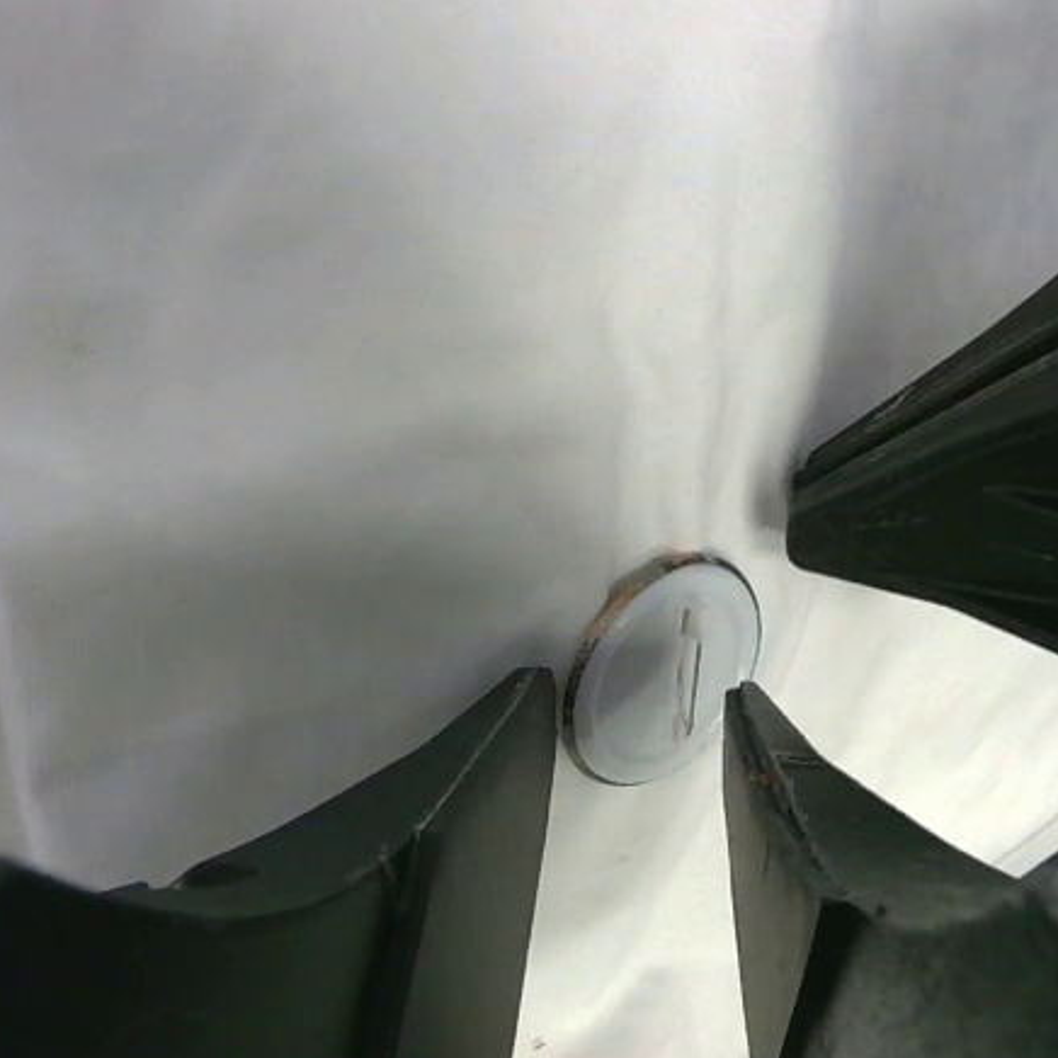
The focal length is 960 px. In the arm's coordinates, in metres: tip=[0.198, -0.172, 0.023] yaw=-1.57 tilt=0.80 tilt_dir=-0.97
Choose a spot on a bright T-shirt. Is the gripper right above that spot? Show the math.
Bright T-shirt: at (382, 289)
Going straight down, the gripper lands at: (599, 675)
Offset right in the picture: about -0.029 m
Offset up in the picture: about 0.064 m
Picture right, in the arm's axes = (cos(yaw), sin(yaw)) = (cos(-1.57), sin(-1.57)) = (0.001, -1.000)
Picture up, in the arm's axes = (-sin(yaw), cos(yaw)) = (1.000, 0.001)
Move = offset right * picture right + offset up * picture up = -0.029 * (0.001, -1.000) + 0.064 * (1.000, 0.001) = (0.064, 0.029) m
Target = tip + move = (0.198, -0.172) + (0.064, 0.029) = (0.262, -0.143) m
Distance to move = sqrt(0.064^2 + 0.029^2) = 0.070 m
Lined up (within 0.02 m)? 0.070 >= 0.02, so no
